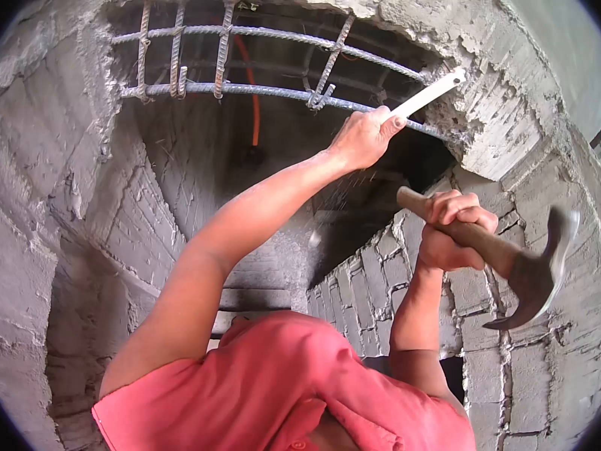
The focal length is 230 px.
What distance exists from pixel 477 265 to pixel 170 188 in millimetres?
975

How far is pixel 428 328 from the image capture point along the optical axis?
12.59 inches

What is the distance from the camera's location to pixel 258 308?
5.548ft

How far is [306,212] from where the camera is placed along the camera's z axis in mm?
3250

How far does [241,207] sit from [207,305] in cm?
13.9

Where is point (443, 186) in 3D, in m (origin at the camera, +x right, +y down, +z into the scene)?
(0.596, -0.159, 0.813)

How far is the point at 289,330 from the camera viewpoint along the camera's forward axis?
326 mm

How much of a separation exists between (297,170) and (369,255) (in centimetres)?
121.8

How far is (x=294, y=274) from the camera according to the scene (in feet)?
9.340

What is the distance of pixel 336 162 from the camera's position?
32.4 centimetres

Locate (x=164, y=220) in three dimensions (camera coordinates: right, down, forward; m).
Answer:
(-0.449, -0.015, 0.667)

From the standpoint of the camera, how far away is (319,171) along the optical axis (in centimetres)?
32.1

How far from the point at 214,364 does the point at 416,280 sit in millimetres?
296

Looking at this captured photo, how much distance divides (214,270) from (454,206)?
0.986 feet

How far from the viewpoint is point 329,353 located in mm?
307

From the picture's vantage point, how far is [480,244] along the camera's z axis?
17.5 centimetres

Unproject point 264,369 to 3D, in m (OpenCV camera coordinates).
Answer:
(-0.037, 0.147, 0.199)
